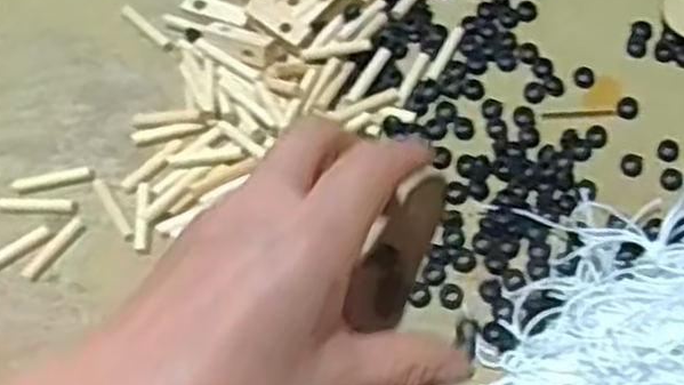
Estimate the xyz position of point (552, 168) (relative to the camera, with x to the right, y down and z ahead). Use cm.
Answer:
(8.9, -1.1, 37.6)

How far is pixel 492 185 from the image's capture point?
381 mm

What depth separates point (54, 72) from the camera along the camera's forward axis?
0.434 meters

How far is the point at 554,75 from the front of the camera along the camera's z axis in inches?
15.93

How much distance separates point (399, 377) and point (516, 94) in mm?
149

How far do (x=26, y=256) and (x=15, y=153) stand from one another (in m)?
0.051

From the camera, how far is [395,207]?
1.256ft

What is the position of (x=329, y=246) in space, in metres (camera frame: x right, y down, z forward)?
(-0.003, 0.018, 0.299)

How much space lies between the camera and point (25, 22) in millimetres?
450

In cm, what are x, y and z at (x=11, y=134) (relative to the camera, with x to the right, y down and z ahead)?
(-13.7, -2.3, 42.1)

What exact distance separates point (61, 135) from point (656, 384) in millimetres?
272

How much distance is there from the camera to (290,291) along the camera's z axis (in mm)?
290

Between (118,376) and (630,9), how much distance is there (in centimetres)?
28.3

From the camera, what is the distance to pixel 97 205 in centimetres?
39.7

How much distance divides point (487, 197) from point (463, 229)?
0.018 meters

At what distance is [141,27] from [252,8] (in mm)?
55

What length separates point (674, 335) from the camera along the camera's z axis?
303 millimetres

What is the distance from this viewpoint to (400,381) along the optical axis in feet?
1.059
